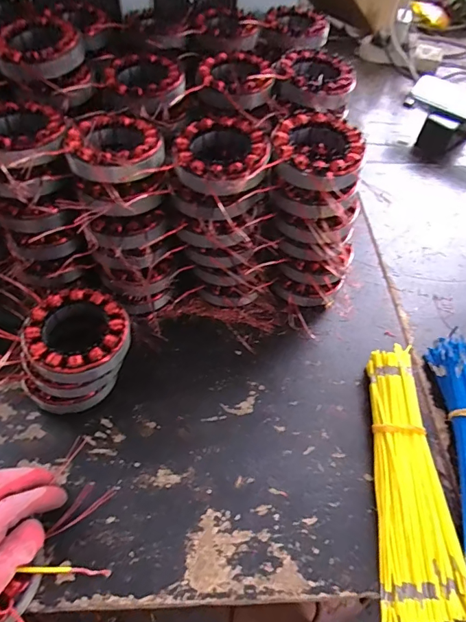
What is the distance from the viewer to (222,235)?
41.3cm

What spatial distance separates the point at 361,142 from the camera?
1.289 ft

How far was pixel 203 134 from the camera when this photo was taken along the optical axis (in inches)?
15.63

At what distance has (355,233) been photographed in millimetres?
603

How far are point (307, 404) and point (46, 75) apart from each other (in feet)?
1.383

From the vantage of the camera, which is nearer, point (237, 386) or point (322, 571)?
point (322, 571)

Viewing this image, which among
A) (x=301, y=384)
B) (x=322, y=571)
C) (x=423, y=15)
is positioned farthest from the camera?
(x=423, y=15)

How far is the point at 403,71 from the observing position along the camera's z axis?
84.8cm

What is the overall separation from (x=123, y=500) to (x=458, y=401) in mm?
335

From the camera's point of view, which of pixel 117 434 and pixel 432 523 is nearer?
pixel 432 523

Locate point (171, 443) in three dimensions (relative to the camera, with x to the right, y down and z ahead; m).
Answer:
(-0.059, 0.127, 0.405)

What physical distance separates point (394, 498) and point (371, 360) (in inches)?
5.44

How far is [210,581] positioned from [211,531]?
3.7cm

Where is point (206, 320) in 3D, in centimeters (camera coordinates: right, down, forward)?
(-3.1, 1.2, 49.6)

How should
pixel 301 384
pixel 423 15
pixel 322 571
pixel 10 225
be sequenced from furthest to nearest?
1. pixel 423 15
2. pixel 301 384
3. pixel 10 225
4. pixel 322 571

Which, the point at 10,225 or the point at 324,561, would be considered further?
the point at 10,225

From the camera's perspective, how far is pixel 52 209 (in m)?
0.412

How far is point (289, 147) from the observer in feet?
1.246

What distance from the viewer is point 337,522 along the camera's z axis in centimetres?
37.2

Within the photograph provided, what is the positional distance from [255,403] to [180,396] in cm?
7.8

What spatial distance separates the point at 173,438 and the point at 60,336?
0.150m

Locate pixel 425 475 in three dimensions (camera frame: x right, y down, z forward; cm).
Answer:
(17.3, 14.8, 38.2)

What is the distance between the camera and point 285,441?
16.33 inches
